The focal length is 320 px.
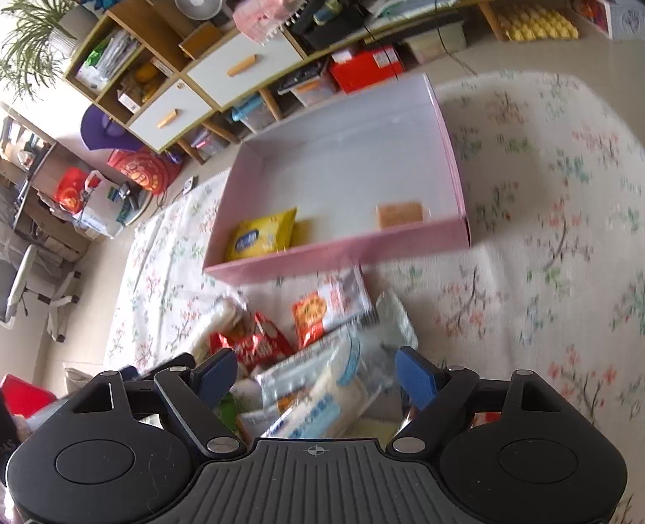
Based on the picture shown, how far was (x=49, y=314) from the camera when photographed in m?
1.640

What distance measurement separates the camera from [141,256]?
1.658 feet

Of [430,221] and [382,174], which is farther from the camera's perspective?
[382,174]

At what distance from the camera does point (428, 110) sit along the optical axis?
0.311m

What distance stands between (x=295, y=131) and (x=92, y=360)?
1.559 metres

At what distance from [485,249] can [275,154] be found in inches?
11.67

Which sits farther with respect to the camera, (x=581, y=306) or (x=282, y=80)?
(x=282, y=80)

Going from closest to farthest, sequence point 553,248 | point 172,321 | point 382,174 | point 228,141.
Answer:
point 553,248
point 382,174
point 172,321
point 228,141

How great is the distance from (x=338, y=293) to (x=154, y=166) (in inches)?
56.90

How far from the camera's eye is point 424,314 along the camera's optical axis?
0.731ft

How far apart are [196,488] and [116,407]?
35 mm

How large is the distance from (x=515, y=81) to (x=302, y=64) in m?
0.807

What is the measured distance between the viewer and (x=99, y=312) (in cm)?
139.7

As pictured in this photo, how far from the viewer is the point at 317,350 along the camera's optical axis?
0.220 metres

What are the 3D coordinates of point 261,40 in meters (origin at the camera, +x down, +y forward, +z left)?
(-0.685, 0.792, 0.183)

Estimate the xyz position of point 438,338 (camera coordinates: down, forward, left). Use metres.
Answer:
(0.053, 0.209, -0.082)

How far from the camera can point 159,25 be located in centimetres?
77.6

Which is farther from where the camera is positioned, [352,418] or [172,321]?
[172,321]

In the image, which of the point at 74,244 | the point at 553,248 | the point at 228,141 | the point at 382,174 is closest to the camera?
the point at 553,248

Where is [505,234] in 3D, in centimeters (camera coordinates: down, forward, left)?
(-2.2, 21.4, -14.0)

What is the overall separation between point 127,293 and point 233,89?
32.14 inches

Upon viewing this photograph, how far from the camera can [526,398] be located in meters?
0.073

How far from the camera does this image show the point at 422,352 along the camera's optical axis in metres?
0.210
